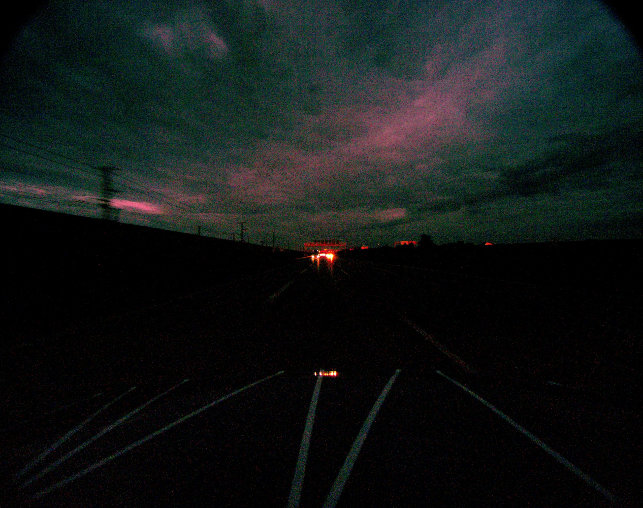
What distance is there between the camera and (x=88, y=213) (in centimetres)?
3163

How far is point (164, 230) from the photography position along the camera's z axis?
30313 millimetres

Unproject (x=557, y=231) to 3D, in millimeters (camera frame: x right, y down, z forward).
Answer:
(36044, -3911, 34631)

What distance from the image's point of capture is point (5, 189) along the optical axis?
2266cm

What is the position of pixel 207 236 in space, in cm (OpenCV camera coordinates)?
(-2126, -365, 4172)

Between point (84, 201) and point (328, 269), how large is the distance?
3257 cm

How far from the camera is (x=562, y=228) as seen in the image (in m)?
34.1

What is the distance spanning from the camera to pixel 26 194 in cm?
2686

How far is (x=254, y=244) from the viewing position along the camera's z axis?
70.0 meters

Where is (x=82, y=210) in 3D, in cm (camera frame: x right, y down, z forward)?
(-3345, -637, 3150)

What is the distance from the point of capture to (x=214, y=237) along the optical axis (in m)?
44.4

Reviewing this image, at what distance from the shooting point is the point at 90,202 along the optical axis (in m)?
31.5

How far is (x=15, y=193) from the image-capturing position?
25.8m

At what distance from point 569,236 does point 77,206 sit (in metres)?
71.6
